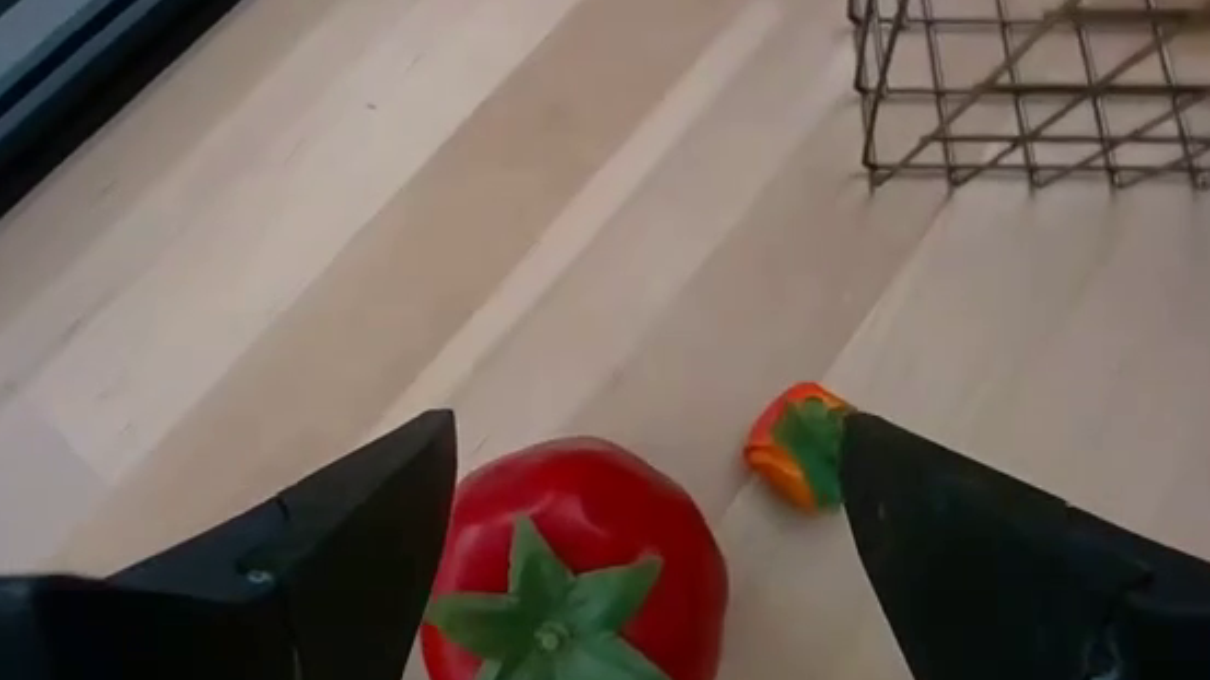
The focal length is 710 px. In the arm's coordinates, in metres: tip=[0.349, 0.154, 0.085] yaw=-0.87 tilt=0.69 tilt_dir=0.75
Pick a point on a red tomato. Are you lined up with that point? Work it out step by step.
Red tomato: pixel (578, 580)
Going straight down, the gripper lands at: (642, 486)
Gap right in the image ~ -0.013 m
Gap up in the image ~ -0.019 m
Image right, in the arm's axes = (cos(yaw), sin(yaw)) = (cos(-0.87), sin(-0.87)) = (0.645, -0.764)
Image up, in the arm's axes = (-sin(yaw), cos(yaw)) = (0.764, 0.645)
Move = gap right * image right + gap up * image up = -0.013 * (0.645, -0.764) + (-0.019) * (0.764, 0.645) = (-0.023, -0.002) m
New position = tip + move = (0.349, 0.154) + (-0.023, -0.002) = (0.326, 0.152) m
Length of the move = sqrt((-0.023)**2 + (-0.002)**2) = 0.023 m
Lined up (within 0.02 m)? 0.023 >= 0.02, so no
